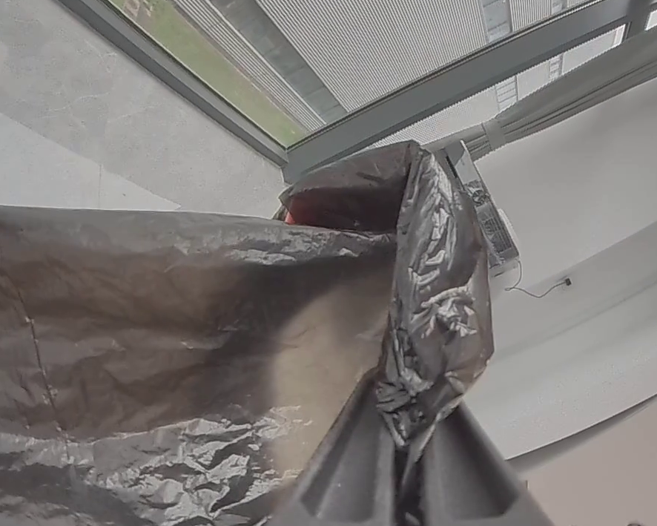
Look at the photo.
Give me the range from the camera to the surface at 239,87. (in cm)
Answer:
139.4 centimeters
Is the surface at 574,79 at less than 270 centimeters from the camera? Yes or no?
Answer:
yes
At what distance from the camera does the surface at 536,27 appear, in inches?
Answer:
53.1 inches
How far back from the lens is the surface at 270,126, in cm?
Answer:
166.8 centimeters
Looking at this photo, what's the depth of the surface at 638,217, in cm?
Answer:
158.8 centimeters
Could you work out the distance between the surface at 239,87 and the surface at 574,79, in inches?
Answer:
64.3 inches
